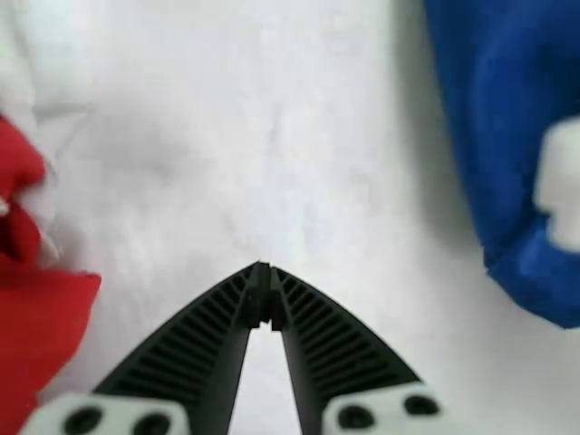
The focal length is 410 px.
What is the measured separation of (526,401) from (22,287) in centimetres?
23.4

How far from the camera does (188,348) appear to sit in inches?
3.63

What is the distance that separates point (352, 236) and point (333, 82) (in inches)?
2.48

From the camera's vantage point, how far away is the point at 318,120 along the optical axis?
0.504 feet

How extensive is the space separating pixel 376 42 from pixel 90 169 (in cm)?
11.8

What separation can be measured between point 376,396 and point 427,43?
0.120 m

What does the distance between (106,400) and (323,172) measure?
0.365ft

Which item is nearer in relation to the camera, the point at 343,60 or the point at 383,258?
the point at 343,60

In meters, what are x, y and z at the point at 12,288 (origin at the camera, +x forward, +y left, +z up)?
(0.123, 0.083, -0.021)

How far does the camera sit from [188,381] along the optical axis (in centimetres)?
8.4

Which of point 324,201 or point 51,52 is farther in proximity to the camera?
point 324,201

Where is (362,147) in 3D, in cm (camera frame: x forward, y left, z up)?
(15.7, -2.8, 2.7)

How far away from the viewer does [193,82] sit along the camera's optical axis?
0.485 feet

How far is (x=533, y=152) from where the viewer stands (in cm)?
14.7

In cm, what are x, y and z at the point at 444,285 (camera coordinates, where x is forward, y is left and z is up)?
(18.3, -6.9, -3.1)

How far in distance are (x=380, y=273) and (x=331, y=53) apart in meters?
0.093

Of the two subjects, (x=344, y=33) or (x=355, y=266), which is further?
(x=355, y=266)

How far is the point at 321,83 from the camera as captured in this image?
14.8cm

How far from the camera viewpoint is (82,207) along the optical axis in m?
0.167

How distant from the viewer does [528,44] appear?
0.136 metres

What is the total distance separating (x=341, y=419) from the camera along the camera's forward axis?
0.073m
